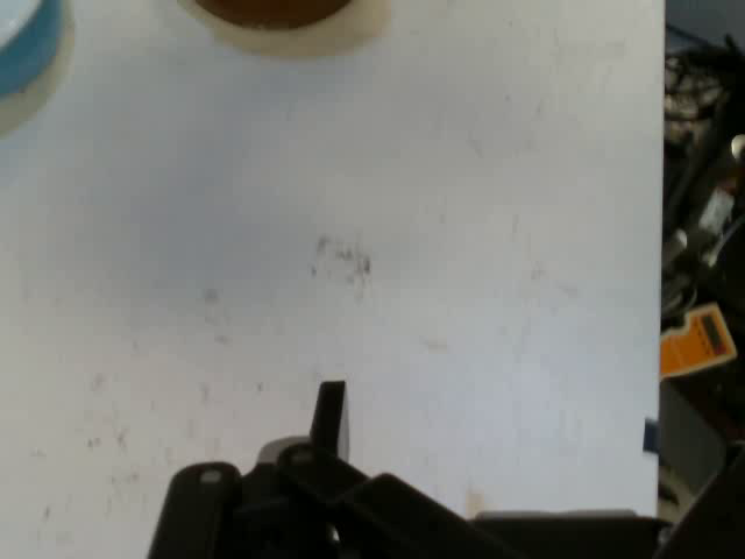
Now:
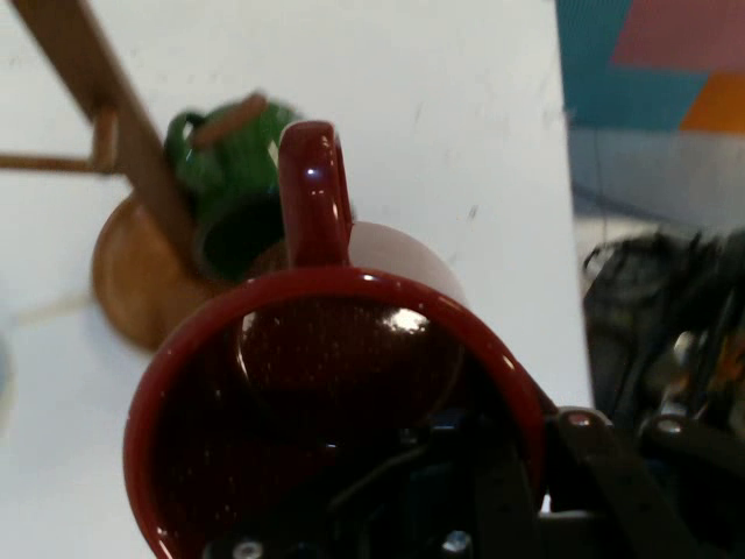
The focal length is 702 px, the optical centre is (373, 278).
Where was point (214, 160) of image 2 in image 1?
out of view
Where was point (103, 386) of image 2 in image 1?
[164, 44]
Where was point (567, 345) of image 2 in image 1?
[637, 40]
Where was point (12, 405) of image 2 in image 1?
[74, 55]
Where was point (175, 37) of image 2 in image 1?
out of view
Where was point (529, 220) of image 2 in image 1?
out of view
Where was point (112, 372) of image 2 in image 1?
[173, 33]
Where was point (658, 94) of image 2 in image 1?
out of view
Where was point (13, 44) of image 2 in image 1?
out of view
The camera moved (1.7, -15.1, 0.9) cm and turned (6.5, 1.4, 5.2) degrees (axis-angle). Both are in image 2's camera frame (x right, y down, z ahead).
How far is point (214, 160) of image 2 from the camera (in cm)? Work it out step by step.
Match in image 1: out of view, so can't triangulate
Depth ≈ 35.0 cm
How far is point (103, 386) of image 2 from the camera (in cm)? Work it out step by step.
Match in image 1: (164, 44)
Lens distortion: small
With the camera's turn undone = (164, 44) rotated by (-6.5, -1.4, -5.2) degrees = (135, 148)
Disparity in y = 148 - 386 = -238 px
Pixels from centre = 148 - 278 = -130 px
Depth = (focal length · move down - pixels from centre · move ahead) / disparity = (702 · (-15.1) - (-130) · 0.9) / (-238) = (-10600.2 - (-117)) / (-238) = -10483.2 / (-238) = 44.0 cm
